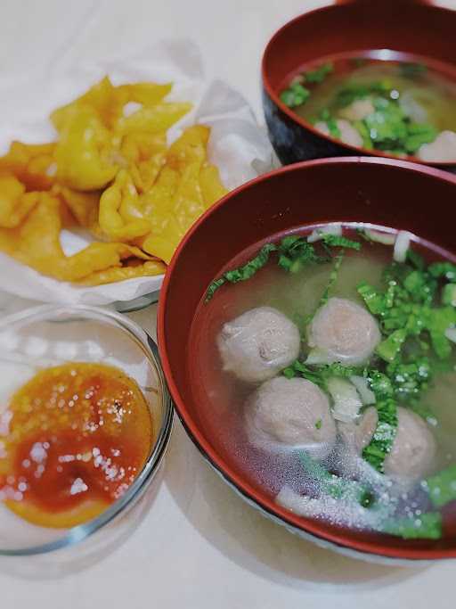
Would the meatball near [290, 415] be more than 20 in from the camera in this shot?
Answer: No.
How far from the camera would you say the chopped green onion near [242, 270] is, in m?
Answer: ~0.333 m.
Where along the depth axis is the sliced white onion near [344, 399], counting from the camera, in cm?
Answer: ~29.7 cm.
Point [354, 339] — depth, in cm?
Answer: ~30.6 cm.
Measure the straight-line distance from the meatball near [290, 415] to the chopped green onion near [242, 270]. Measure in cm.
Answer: ~7.1 cm.
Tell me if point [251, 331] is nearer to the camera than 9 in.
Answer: No.
